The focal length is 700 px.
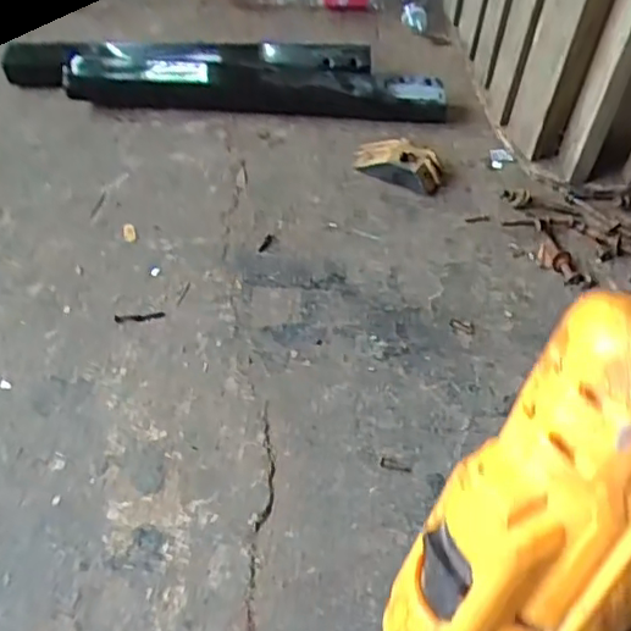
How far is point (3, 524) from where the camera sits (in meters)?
0.505

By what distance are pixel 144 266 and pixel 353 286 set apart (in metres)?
0.198

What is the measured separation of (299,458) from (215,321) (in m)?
0.151

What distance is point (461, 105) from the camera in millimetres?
839

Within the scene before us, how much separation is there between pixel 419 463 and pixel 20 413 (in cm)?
32.0

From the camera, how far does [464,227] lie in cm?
70.8

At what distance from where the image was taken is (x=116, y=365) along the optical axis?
58.9 centimetres

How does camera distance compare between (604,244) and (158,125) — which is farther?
(158,125)

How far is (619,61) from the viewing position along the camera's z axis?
2.005 ft

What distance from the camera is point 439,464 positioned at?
0.533 m

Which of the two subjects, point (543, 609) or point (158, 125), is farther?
point (158, 125)

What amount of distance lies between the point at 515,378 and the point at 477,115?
38.2 cm

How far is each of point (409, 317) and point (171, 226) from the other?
10.00 inches

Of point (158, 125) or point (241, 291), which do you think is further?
point (158, 125)

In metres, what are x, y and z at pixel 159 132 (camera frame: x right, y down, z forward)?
(-0.174, -0.205, 0.785)

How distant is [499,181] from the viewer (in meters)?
0.757

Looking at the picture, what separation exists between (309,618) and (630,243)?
0.477 m

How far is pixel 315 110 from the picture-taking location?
83.5 cm

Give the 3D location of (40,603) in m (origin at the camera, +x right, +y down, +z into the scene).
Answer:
(-0.183, 0.192, 0.469)

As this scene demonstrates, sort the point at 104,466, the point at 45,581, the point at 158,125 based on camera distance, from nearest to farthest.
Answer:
the point at 45,581 < the point at 104,466 < the point at 158,125

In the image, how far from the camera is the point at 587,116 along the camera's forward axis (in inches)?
26.24

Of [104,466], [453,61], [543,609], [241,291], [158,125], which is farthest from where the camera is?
[453,61]

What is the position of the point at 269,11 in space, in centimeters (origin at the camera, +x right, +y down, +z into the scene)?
(-6.5, -42.7, 98.4)
